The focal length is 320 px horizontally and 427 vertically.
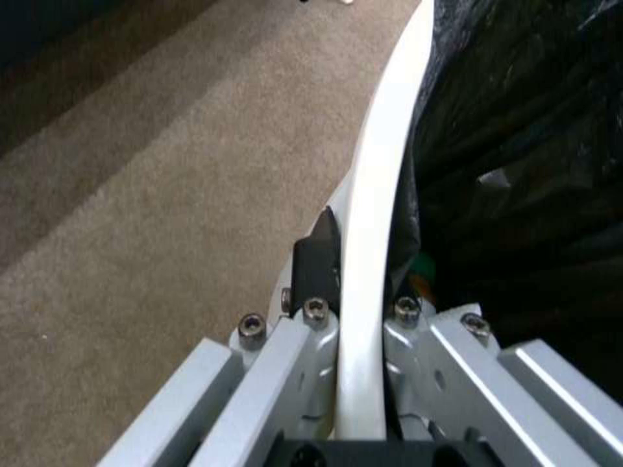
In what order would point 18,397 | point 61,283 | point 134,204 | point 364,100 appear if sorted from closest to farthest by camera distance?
point 18,397 → point 61,283 → point 134,204 → point 364,100

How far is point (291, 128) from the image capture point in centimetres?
56.6

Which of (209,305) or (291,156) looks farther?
(291,156)

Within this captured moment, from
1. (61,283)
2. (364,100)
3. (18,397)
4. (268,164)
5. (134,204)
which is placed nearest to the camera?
(18,397)

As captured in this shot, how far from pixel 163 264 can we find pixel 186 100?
23.2cm

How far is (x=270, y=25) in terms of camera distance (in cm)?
66.2

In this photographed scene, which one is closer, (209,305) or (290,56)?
(209,305)

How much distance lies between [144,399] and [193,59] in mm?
439

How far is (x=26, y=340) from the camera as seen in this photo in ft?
1.19

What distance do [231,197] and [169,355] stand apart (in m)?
0.19

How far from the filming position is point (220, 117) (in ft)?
1.78

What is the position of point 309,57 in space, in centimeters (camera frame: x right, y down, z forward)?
(-0.2, -26.8, 64.9)

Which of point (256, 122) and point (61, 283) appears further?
point (256, 122)

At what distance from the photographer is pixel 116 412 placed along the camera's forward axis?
353 millimetres

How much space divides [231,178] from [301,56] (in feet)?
0.90

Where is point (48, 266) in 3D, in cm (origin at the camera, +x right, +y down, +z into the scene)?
(-32.9, 3.2, 39.6)

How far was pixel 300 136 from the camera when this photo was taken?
564mm

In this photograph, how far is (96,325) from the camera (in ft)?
1.25

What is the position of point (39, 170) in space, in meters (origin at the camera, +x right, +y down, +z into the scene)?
(-0.377, -0.064, 0.440)

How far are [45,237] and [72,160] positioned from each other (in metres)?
0.10

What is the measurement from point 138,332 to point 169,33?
0.43 m

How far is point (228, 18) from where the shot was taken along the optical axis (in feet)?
2.12

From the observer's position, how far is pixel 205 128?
1.734 feet
